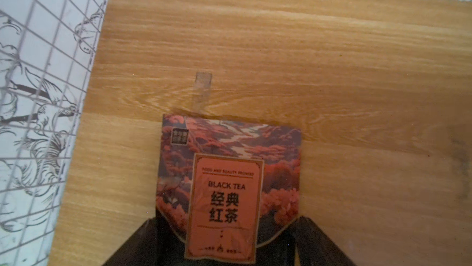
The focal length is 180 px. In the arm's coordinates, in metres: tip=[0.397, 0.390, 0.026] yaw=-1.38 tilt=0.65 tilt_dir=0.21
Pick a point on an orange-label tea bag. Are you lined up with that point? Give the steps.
Orange-label tea bag: pixel (227, 178)
Going straight down, the gripper lands at: (228, 230)
Error right in the image ≈ 0.000 m
Error up in the image ≈ 0.025 m
Image right, in the arm's axes = (cos(yaw), sin(yaw)) = (cos(-1.38), sin(-1.38)) = (0.190, -0.982)
Image up, in the arm's axes = (-sin(yaw), cos(yaw)) = (0.982, 0.190)
Move = error right × image right + error up × image up = 0.000 × (0.190, -0.982) + 0.025 × (0.982, 0.190) = (0.025, 0.005) m
Goal = tip + move = (0.397, 0.390) + (0.025, 0.005) = (0.422, 0.395) m
Length of the move = √(0.025² + 0.005²) = 0.025 m
Lined up (within 0.02 m)? 0.025 ≥ 0.02, so no
